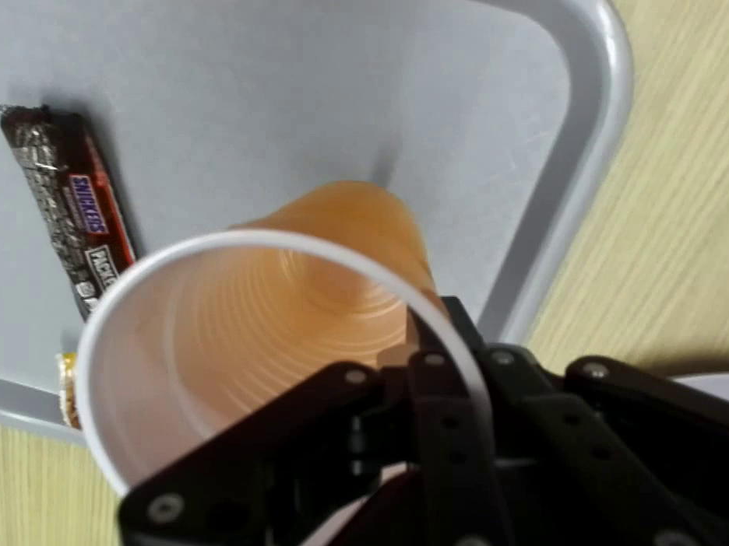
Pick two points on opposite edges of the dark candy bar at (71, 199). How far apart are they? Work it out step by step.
True size ≈ 3.4 cm
Endpoints: (41, 213), (110, 183)
Size in pixels = √((110 - 41)² + (213 - 183)²) = 75 px
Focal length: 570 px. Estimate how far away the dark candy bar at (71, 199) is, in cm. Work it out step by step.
Distance = focal length × true size / size in pixels = 570 × 3.4 / 75 = 25.8 cm
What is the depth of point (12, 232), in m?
0.304
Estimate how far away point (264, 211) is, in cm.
28.4
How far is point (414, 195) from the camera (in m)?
0.272
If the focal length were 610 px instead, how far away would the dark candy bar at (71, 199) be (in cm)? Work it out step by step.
Distance = focal length × true size / size in pixels = 610 × 3.4 / 75 = 27.7 cm
